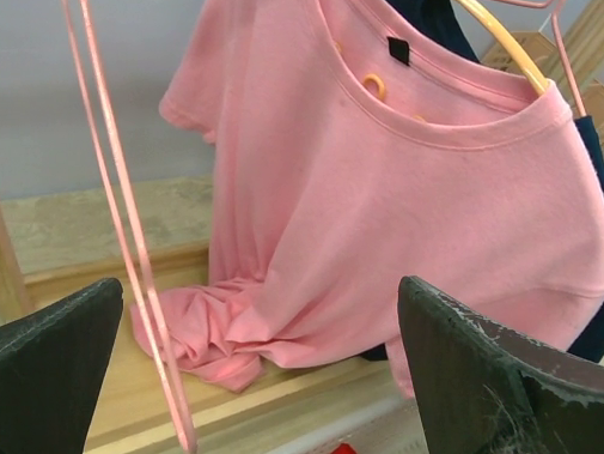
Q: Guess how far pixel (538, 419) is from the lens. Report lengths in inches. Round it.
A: roughly 3 in
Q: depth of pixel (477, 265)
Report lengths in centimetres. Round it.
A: roughly 33 cm
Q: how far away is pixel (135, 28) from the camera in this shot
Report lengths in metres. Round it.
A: roughly 0.56 m
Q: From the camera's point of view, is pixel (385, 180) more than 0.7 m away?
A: nope
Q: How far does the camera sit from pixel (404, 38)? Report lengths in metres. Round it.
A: roughly 0.31 m
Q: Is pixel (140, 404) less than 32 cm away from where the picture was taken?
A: nope
